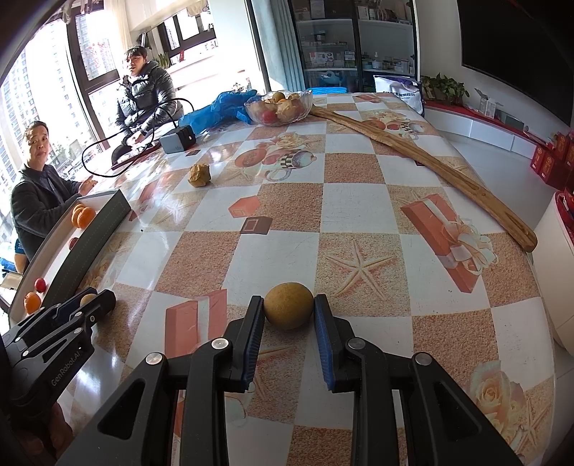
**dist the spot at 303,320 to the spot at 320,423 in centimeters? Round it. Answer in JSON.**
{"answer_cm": 6}

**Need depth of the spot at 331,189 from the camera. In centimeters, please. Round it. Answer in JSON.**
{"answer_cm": 20}

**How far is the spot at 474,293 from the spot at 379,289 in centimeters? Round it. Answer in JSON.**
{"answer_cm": 7}

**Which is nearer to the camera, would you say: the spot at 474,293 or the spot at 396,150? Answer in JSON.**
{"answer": "spot at 474,293"}

